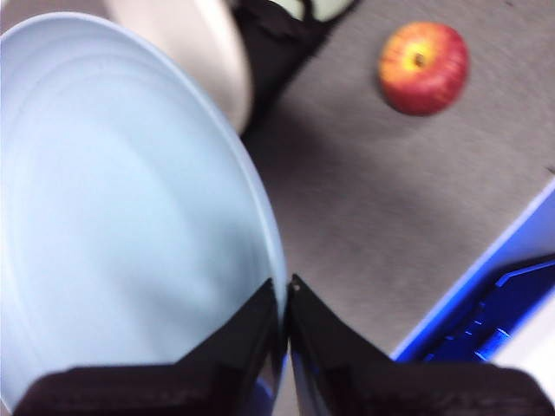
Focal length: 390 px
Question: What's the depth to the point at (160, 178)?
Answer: approx. 166 mm

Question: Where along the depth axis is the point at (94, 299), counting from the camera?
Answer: approx. 194 mm

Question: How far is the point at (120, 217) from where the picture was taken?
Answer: approx. 179 mm

